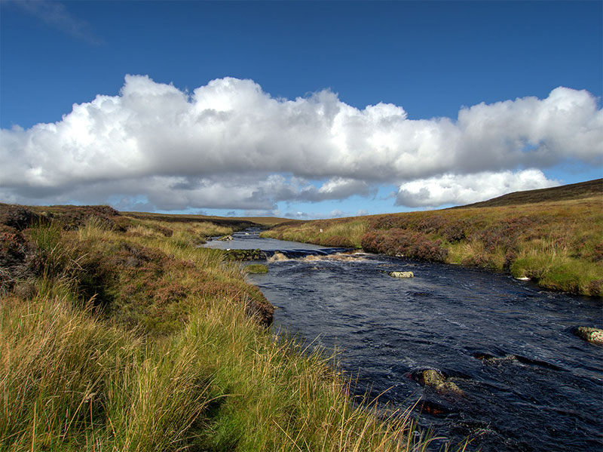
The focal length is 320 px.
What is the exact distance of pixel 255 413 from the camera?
3.49 m

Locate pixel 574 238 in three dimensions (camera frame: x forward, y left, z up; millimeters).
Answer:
(17297, -14745, -691)

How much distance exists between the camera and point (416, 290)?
47.7 feet

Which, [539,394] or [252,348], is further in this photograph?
[539,394]

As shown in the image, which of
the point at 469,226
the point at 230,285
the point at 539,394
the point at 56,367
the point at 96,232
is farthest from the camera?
the point at 469,226

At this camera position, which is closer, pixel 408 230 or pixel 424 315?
pixel 424 315

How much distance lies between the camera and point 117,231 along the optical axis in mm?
16188

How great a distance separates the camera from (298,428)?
342 cm

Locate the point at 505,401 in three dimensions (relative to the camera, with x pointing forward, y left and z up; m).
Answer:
(5.83, -3.71, -3.18)

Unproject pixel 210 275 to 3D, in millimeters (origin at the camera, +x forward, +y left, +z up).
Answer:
(10383, 2942, -1587)

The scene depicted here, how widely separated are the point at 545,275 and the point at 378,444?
1633 cm

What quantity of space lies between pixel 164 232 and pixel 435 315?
18884 millimetres

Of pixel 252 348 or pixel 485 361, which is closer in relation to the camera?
pixel 252 348

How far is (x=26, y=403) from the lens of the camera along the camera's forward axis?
115 inches

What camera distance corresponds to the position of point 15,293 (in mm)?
5664

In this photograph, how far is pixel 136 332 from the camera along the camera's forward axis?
622 cm

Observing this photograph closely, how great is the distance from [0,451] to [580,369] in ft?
31.7

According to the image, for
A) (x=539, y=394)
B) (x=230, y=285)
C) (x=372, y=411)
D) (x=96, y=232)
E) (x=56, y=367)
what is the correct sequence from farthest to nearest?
(x=96, y=232), (x=230, y=285), (x=539, y=394), (x=372, y=411), (x=56, y=367)

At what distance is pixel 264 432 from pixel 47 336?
272 cm

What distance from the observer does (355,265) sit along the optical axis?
22.3m

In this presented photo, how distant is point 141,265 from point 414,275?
1439 centimetres

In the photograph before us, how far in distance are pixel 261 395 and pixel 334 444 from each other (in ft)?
3.65

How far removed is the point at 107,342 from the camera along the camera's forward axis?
4.48 meters
